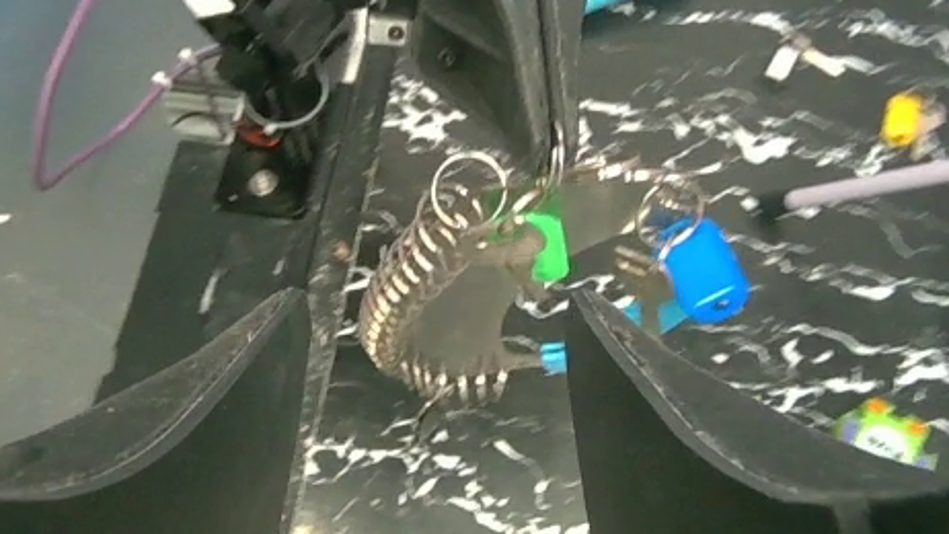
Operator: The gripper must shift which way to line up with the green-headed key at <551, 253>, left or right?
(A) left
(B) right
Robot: B
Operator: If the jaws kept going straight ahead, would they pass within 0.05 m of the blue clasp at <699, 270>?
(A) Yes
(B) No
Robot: B
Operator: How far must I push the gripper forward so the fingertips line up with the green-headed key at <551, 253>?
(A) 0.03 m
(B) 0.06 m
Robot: B
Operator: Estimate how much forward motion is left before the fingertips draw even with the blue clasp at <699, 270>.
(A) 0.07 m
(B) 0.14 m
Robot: A
